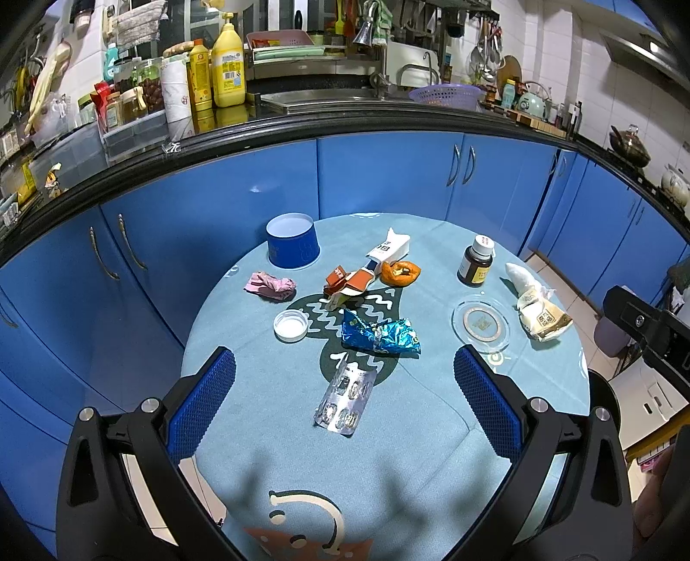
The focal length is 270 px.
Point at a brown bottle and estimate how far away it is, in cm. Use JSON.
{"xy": [475, 266], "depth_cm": 33.8}
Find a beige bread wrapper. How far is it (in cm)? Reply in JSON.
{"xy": [541, 317], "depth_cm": 29.1}
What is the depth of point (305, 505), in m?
0.17
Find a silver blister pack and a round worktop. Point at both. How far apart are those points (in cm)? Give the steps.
Silver blister pack: pixel (345, 402), depth ≈ 24.1 cm
Round worktop: pixel (268, 414), depth ≈ 22.8 cm
Gap across the image ≈ 7.7 cm
Depth gap = 24.1 - 22.8 = 1.3 cm
Total distance = √(gap across the image² + depth gap²) = √(7.7² + 1.3²) = 7.8 cm
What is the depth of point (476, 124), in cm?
51.2
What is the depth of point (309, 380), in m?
0.26
